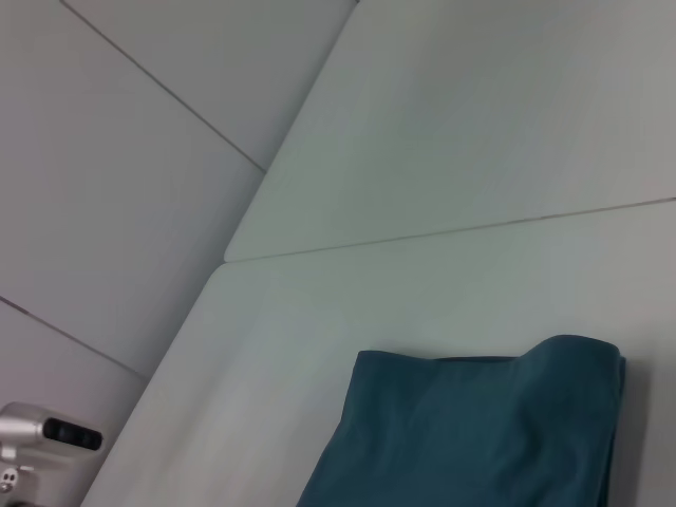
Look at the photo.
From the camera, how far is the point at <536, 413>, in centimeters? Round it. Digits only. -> 42
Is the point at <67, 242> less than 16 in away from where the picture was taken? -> no
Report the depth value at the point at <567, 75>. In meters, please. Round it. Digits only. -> 0.64
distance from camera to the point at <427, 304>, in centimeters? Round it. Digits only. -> 59
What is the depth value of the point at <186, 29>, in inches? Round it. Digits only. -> 41
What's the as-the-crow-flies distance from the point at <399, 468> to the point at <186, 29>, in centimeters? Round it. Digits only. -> 82
